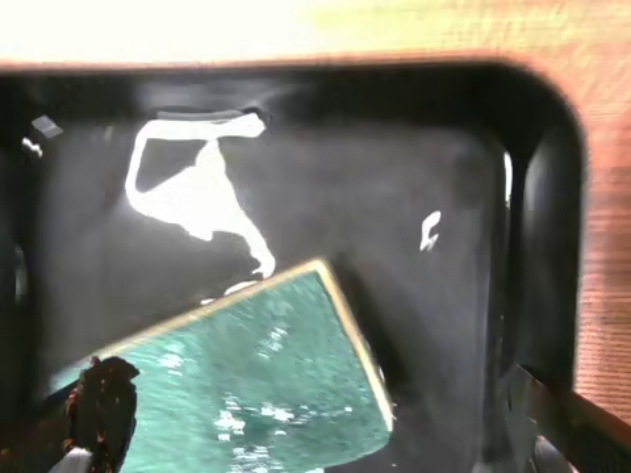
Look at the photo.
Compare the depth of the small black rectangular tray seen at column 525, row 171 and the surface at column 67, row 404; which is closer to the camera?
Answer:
surface at column 67, row 404
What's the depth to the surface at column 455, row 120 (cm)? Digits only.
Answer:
13.9
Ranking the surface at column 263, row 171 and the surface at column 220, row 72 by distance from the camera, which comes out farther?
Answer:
surface at column 263, row 171
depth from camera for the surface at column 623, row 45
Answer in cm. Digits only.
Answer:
13.8
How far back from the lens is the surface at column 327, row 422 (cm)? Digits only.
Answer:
12.9
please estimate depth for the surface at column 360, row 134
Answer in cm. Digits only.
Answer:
14.5
